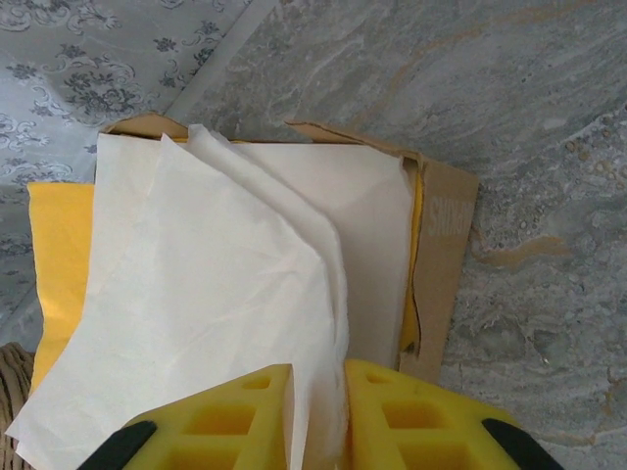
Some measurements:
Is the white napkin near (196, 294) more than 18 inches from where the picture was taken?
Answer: No
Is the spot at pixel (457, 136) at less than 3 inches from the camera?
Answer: No
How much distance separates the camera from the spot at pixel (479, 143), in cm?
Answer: 15.6
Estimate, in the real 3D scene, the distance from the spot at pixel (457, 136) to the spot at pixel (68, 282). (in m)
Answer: 0.236
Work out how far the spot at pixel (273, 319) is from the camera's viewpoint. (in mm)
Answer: 156
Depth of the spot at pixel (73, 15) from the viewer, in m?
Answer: 0.218
